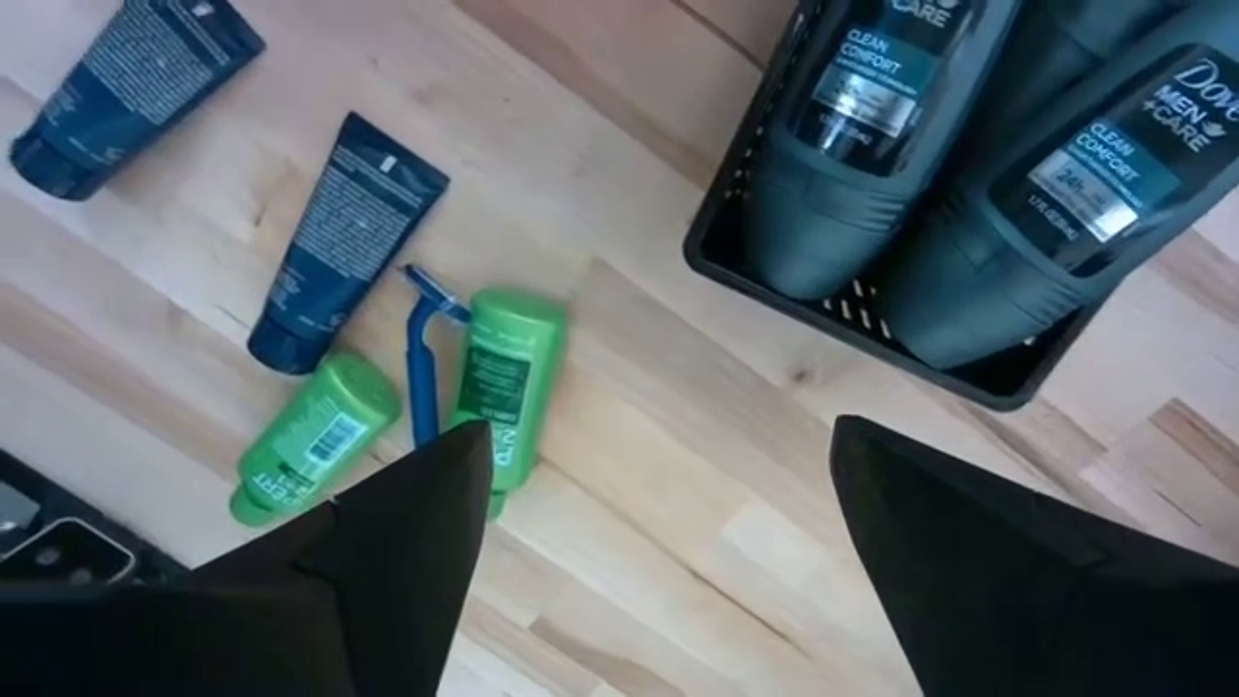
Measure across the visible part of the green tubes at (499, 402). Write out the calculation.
Actual span: about 3.6 cm
Opposite edges: (456, 395), (546, 410)
Span in the image = sqrt((546 - 456)^2 + (410 - 395)^2) = 91 px
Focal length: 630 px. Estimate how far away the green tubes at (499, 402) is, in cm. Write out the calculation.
Distance from the camera = focal length * actual span / span in the image = 630 * 3.6 / 91 = 24.9 cm
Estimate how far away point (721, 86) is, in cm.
21.9
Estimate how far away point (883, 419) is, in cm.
25.0
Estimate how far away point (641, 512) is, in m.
0.28
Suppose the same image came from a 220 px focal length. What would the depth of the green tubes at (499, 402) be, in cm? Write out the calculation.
Distance from the camera = focal length * actual span / span in the image = 220 * 3.6 / 91 = 8.7 cm
